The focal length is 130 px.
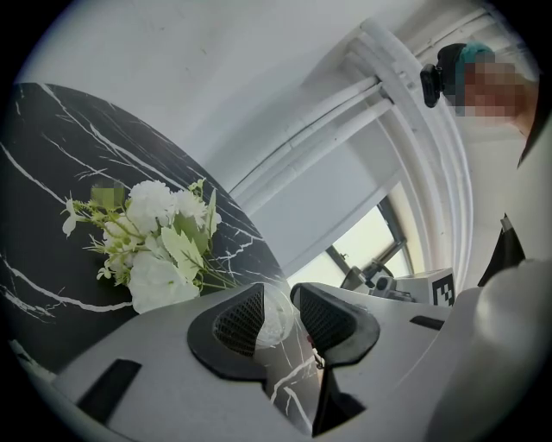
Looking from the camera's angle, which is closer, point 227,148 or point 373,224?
point 227,148

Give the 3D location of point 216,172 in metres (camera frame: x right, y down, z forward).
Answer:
(-0.421, -0.321, 0.798)

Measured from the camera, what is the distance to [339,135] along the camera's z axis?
24.90 inches

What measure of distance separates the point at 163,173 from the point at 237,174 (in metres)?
0.481

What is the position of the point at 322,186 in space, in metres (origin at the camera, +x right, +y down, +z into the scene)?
(0.310, -0.239, 0.899)

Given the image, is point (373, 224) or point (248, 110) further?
point (373, 224)

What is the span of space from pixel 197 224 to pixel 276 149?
656mm

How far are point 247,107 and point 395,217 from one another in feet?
5.836

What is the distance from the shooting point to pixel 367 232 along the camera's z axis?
131.9 cm

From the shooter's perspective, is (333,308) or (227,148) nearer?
(333,308)

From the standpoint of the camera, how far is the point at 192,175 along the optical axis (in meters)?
0.328

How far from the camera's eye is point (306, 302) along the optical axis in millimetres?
96

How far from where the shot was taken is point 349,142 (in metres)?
0.822

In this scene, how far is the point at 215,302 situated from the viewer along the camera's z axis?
0.070 metres

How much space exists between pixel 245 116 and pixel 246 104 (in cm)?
10.3

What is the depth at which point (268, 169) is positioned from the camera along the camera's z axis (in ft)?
2.270

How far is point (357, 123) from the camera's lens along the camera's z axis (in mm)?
621
